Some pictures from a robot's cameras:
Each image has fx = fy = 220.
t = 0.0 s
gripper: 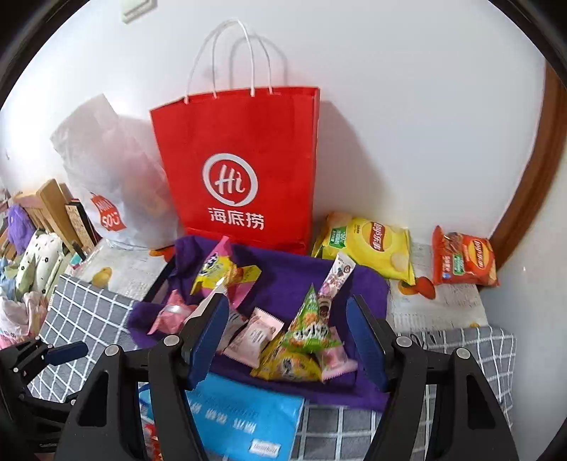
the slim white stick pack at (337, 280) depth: 0.31 m
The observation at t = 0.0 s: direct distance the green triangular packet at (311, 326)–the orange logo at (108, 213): 0.41 m
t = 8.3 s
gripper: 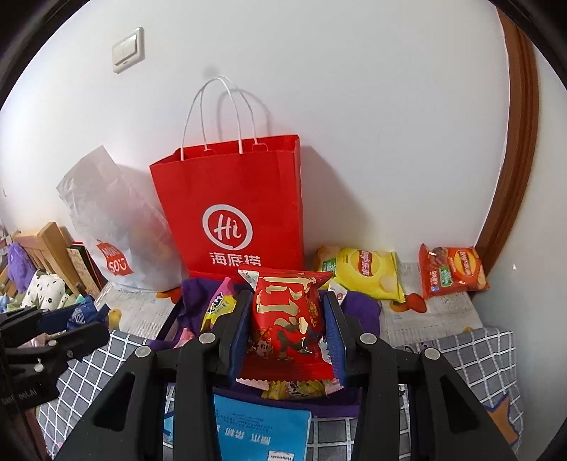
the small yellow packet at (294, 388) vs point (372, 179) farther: point (372, 179)
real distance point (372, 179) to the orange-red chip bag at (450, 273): 0.26 m
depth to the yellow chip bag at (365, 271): 0.39 m
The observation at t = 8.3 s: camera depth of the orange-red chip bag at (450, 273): 0.36 m
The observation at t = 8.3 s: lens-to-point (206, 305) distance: 0.38 m
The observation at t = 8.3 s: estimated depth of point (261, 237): 0.33 m
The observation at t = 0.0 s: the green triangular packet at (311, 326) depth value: 0.22 m
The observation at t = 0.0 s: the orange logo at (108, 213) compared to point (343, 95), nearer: point (343, 95)
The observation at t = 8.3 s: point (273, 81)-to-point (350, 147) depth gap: 0.06 m
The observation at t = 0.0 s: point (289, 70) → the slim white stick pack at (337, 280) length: 0.32 m
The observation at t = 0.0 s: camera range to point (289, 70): 0.25 m
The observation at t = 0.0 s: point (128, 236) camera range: 0.35 m
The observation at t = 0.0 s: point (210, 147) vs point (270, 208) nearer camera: point (210, 147)
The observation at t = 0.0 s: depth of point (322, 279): 0.33 m
